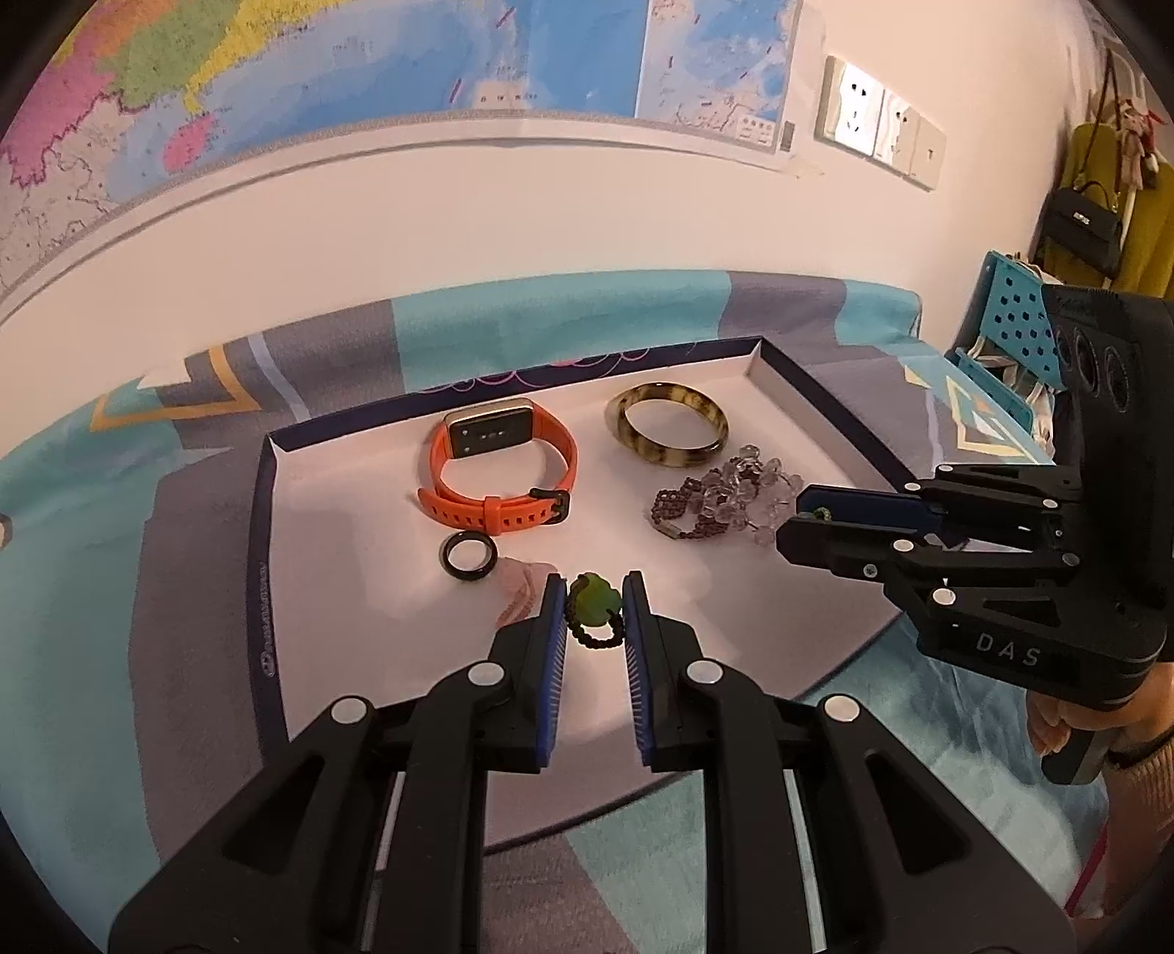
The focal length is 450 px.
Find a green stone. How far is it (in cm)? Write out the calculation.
Pixel: (596, 601)
Endpoints: (590, 627), (605, 580)
Apparent span = √((605 - 590)² + (627 - 580)²) = 49 px
Real span ≈ 1.4 cm
Depth = focal length × real span / apparent span = 450 × 1.4 / 49 = 12.9 cm
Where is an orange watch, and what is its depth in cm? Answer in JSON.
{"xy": [470, 432], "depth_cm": 20.2}
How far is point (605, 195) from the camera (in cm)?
26.0
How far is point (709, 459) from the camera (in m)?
0.224
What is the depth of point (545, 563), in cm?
17.8
